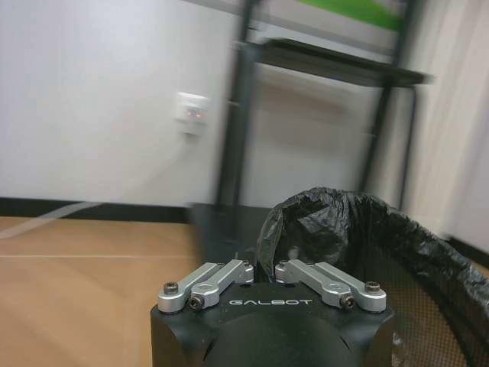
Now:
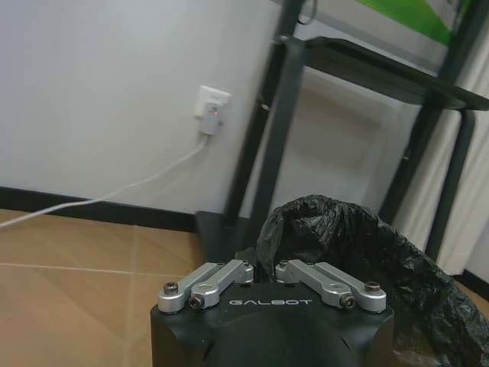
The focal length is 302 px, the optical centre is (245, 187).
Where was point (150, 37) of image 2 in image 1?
[128, 56]
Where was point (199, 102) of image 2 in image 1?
[177, 106]
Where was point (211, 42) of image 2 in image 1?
[180, 54]
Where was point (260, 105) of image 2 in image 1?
[231, 104]
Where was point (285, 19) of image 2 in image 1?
[239, 27]
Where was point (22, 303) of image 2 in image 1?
[45, 285]
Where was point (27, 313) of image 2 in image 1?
[50, 291]
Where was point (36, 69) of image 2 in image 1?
[33, 94]
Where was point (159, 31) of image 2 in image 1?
[134, 50]
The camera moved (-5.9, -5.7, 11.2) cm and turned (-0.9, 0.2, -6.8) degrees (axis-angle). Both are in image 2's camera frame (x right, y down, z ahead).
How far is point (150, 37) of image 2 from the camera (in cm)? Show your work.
Same point in image 1: (128, 56)
Lens distortion: small
Without the rotation = (128, 56) rotated by (0.9, -0.2, 6.8) degrees = (143, 37)
Disparity in x = 143 - 150 = -7 px, too small to triangulate
Estimated depth ~ 73.2 cm
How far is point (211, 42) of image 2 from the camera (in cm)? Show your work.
Same point in image 1: (180, 54)
Lens distortion: small
Without the rotation = (180, 54) rotated by (0.9, -0.2, 6.8) degrees = (195, 41)
Disparity in x = 195 - 211 = -16 px
Pixels from centre = 195 - 245 = -50 px
Depth = (focal length * move right - pixels from centre * move ahead) / disparity = (302 * (-5.9) - (-50) * 11.2) / (-16) = (-1781.8 - (-560)) / (-16) = -1221.8 / (-16) = 76.4 cm
